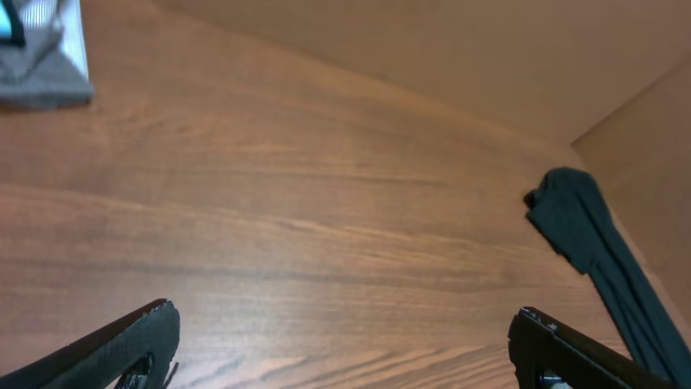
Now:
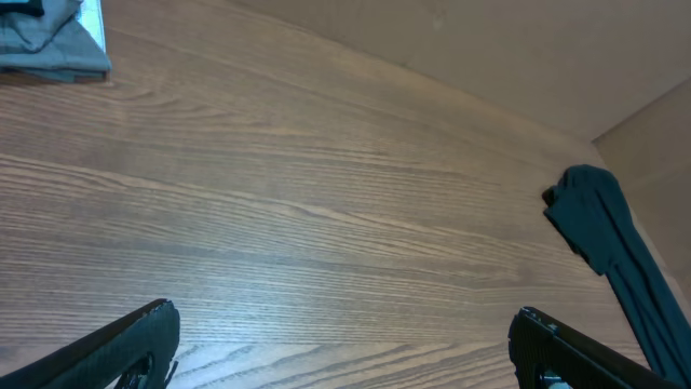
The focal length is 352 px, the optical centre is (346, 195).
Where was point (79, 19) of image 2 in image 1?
[62, 47]
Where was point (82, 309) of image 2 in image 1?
[69, 332]
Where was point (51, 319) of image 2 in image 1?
[37, 344]
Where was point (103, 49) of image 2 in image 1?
[85, 75]
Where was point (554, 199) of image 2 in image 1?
[535, 202]
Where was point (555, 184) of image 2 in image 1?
[536, 187]
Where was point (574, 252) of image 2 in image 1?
[557, 253]
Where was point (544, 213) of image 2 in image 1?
[526, 216]
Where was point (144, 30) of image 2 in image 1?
[126, 56]
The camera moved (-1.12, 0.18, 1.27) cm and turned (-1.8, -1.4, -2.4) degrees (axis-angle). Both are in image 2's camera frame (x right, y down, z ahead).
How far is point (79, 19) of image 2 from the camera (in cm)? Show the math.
Match in image 1: (62, 47)
Lens distortion: small
Corrected for the turn = (62, 47) rotated by (1.8, 1.4, 2.4) degrees = (79, 25)
Shift in y = 25 − 19 = 6 px, too small to triangulate
Depth by eye ≈ 39.0 cm
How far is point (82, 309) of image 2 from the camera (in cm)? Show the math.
Match in image 1: (69, 332)
Lens distortion: small
Corrected for the turn = (69, 332) rotated by (1.8, 1.4, 2.4) degrees = (81, 306)
Shift in y = 306 − 309 = -3 px, too small to triangulate
Depth by eye ≈ 28.1 cm
